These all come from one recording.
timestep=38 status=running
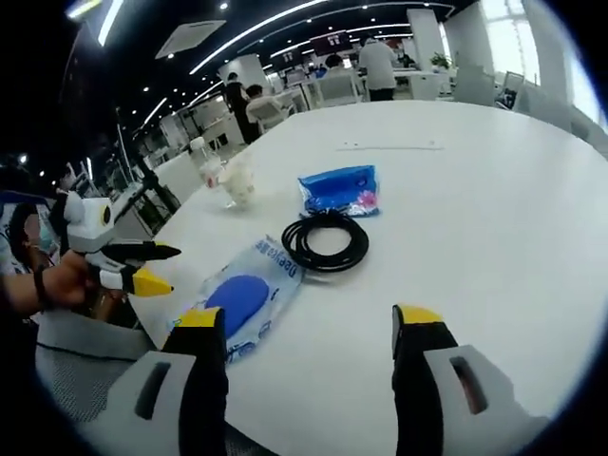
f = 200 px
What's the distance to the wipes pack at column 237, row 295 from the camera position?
about 9.5 inches
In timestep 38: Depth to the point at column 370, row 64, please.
about 70.6 inches
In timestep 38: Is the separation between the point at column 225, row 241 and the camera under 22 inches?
yes
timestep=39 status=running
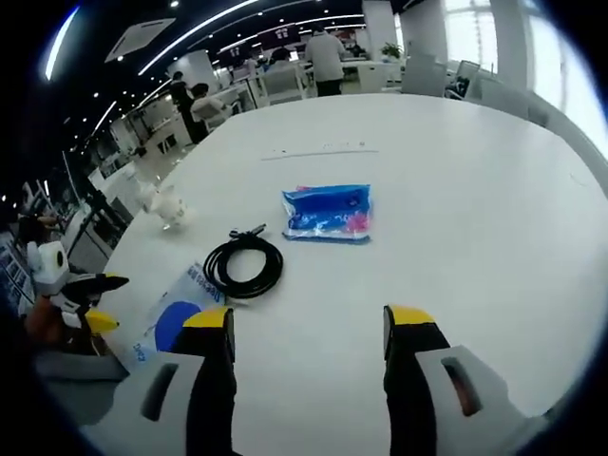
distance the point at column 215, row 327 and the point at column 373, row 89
about 121.7 inches
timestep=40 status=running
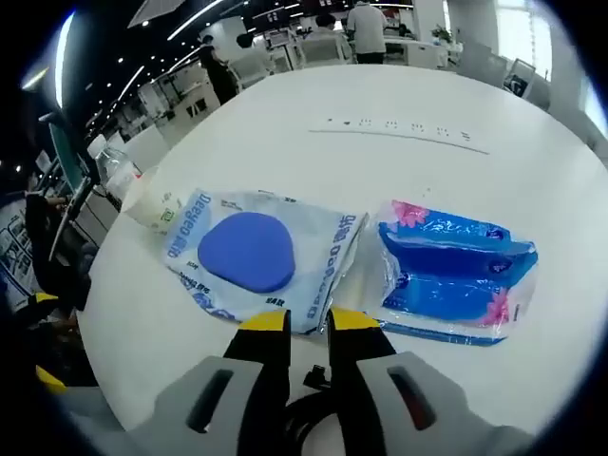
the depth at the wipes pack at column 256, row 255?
about 6.6 inches
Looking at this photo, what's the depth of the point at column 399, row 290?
about 4.9 inches
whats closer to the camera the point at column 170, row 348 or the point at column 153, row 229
the point at column 170, row 348
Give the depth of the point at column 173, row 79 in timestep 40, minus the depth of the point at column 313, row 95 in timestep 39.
34.0 inches
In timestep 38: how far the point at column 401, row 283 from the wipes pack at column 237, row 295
about 7.9 inches
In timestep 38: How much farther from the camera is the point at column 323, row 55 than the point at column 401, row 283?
about 82.5 inches
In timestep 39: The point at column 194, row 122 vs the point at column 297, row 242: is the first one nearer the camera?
no
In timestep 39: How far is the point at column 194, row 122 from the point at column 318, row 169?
about 135.2 inches
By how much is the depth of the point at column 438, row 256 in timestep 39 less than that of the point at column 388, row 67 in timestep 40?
11.8 inches
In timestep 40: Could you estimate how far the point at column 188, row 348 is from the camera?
about 5.4 inches
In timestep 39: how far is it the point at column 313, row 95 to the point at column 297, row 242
about 101.1 inches
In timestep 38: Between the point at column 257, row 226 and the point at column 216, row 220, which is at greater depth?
the point at column 216, row 220
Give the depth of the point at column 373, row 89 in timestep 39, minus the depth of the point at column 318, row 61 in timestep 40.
27.2 inches
